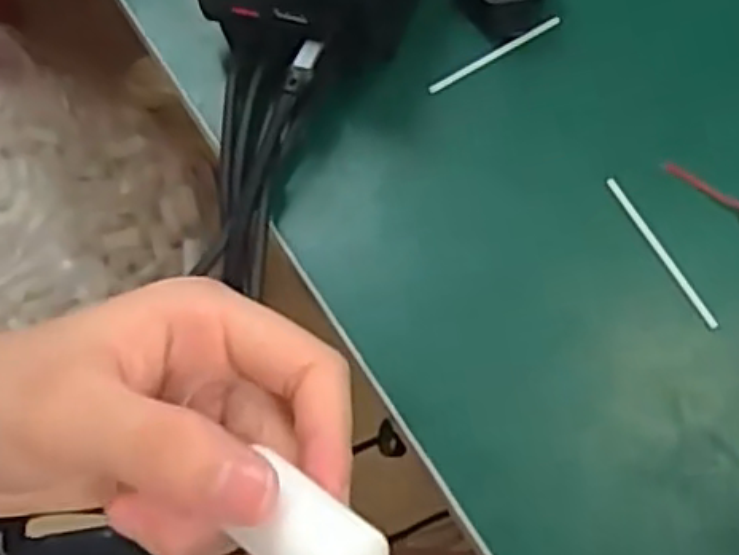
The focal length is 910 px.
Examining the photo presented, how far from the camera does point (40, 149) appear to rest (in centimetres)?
102.3

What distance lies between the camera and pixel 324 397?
23.9 cm

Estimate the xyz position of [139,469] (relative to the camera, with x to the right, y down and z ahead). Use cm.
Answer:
(-4.9, 4.0, 20.7)

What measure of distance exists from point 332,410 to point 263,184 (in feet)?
0.344

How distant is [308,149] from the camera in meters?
0.330

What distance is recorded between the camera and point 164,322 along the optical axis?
0.240 m

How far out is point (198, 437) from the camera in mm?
209

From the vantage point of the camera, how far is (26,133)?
3.329ft

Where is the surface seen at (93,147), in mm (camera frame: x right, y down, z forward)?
(-302, -146, 1004)

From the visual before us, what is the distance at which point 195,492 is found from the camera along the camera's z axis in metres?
0.205

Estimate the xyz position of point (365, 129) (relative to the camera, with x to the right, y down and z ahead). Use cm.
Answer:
(-0.1, -5.6, 33.5)

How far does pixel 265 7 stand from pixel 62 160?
0.761 meters

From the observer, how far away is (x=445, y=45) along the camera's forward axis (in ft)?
1.118

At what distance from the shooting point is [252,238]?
1.052 feet
